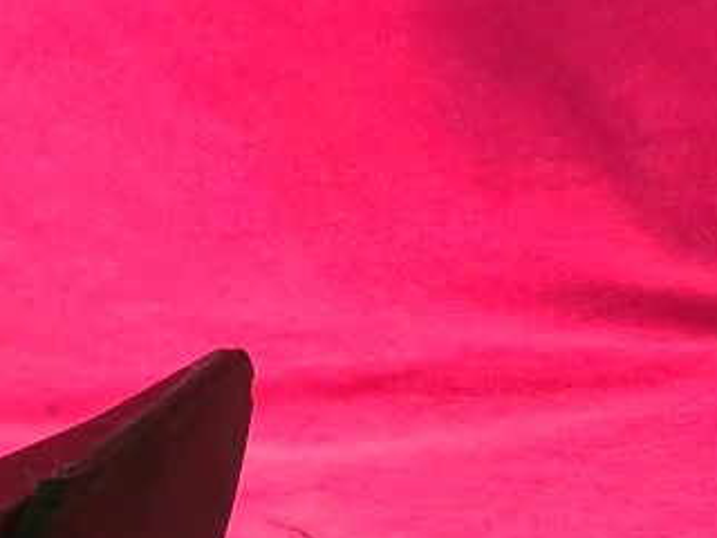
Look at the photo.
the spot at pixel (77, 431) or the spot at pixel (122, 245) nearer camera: The spot at pixel (77, 431).
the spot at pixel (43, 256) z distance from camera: 23.5 cm.
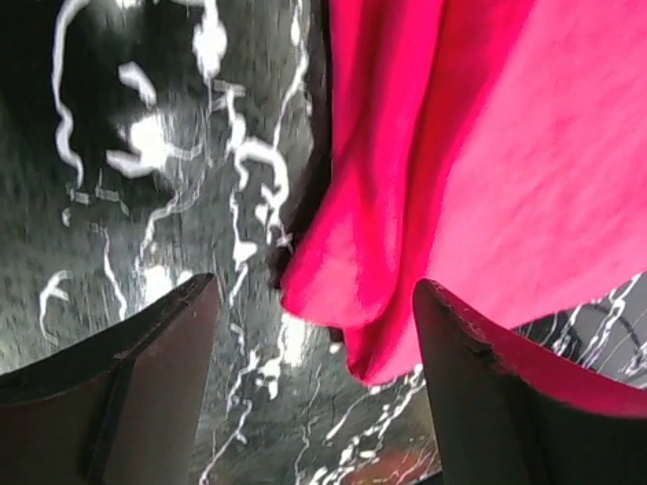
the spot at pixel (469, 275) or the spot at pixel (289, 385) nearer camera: The spot at pixel (469, 275).
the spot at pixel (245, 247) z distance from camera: 17.7 cm.
